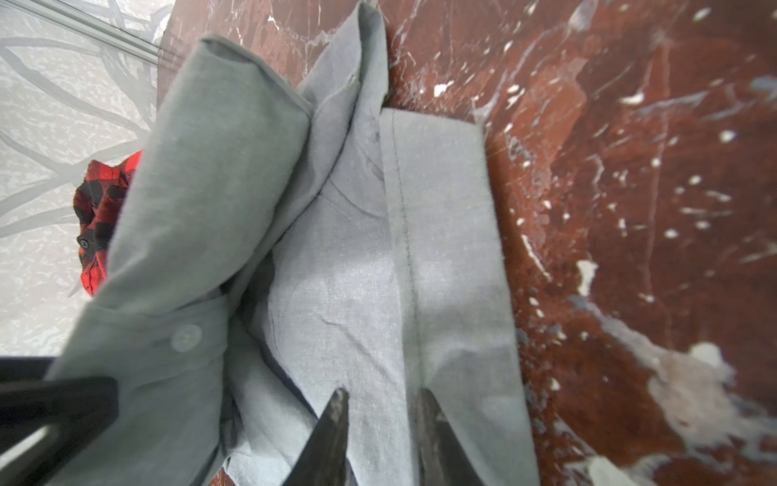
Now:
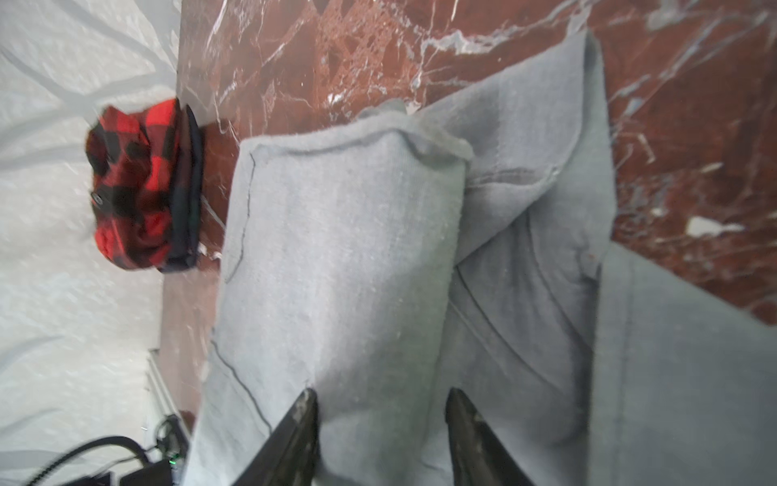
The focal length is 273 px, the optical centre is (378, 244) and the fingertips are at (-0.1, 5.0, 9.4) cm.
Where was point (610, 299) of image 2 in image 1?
[384, 138]
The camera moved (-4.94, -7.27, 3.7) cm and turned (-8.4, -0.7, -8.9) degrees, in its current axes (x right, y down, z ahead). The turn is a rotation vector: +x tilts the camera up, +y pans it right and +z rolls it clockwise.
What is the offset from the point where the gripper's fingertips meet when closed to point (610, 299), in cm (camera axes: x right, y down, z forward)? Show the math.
Same point in image 1: (384, 138)
Lens distortion: small
With the camera's turn undone = (384, 138) rotated by (8.4, 0.7, 8.9) degrees = (409, 92)
Disparity in y = 92 - 299 = -207 px
Pixels from centre = 92 - 244 = -152 px
Depth = (focal length * move down - pixels from centre * move ahead) / disparity = (273 * (-7.27) - (-152) * 3.7) / (-207) = (-1984.71 - (-562.4)) / (-207) = -1422.31 / (-207) = 6.9 cm
Right of the camera = (x - centre x) * depth / focal length = (610 - 378) * 6.9 / 273 = 5.9 cm
Down from the camera = (y - centre y) * depth / focal length = (299 - 244) * 6.9 / 273 = 1.4 cm
From the fingertips = (right, down, depth) - fingertips = (5.9, 1.4, 6.9) - (-0.1, 5.0, 9.4) = (6.0, -3.6, -2.5) cm
Between the fingers? no
